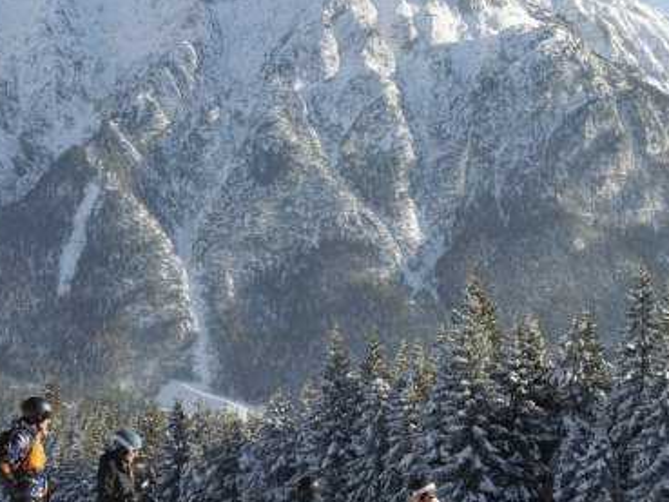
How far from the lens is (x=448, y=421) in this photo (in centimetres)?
4515

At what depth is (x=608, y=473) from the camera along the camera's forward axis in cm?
4387

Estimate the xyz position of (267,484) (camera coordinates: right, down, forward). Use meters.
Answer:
(-3.46, 12.01, 56.12)

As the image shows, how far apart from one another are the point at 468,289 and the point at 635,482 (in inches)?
544

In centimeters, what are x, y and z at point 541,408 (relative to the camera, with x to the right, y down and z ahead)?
(924, 710, 4965)

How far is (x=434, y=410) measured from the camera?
149 ft

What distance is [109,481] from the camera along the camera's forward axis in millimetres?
12094

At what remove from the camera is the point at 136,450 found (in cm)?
1265

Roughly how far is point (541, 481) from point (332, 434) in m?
10.4

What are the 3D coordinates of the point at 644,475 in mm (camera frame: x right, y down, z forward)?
(11503, 8379, 41274)

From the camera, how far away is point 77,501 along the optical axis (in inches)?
2537

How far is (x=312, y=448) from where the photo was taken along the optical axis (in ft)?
177

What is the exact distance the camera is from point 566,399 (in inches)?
1990

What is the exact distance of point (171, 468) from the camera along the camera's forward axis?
2455 inches
